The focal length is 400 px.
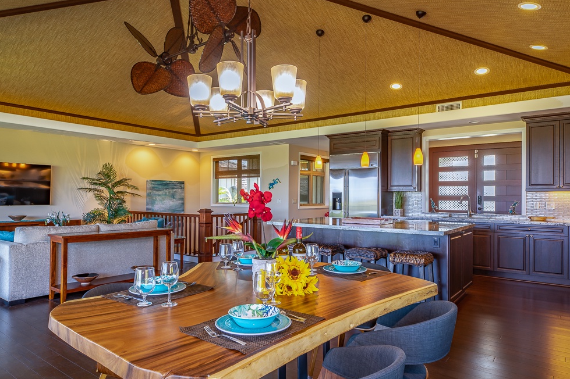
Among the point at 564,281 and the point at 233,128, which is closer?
the point at 564,281

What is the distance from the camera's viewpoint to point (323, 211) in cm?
1098

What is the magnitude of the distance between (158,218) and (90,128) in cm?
230

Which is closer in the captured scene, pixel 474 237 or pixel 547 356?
pixel 547 356

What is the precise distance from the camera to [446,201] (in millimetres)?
8049

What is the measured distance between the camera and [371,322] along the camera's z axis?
2.74 m

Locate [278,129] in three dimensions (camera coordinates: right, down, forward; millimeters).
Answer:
(-152, -1344, 8901)

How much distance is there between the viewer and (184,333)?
4.46 ft

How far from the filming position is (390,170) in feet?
25.0

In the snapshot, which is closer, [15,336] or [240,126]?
[15,336]

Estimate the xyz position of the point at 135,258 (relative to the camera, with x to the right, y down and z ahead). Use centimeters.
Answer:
(-211, 98, 550)

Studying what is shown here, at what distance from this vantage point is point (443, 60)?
5.75 m

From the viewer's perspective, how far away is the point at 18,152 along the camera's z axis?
757 centimetres

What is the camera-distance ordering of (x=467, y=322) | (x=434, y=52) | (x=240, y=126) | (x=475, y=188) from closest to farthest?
(x=467, y=322), (x=434, y=52), (x=475, y=188), (x=240, y=126)

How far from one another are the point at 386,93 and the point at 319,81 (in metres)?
1.20

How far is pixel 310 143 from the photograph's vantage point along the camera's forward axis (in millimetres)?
9613

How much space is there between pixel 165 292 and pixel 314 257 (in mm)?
883

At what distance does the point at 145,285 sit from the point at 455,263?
160 inches

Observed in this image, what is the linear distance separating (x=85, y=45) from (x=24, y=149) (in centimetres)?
310

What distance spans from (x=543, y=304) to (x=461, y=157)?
3696mm

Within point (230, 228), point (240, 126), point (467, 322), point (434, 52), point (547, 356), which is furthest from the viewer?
point (240, 126)

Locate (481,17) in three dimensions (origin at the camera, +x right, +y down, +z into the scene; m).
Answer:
(2.02, -1.78, 4.21)

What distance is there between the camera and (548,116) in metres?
6.11
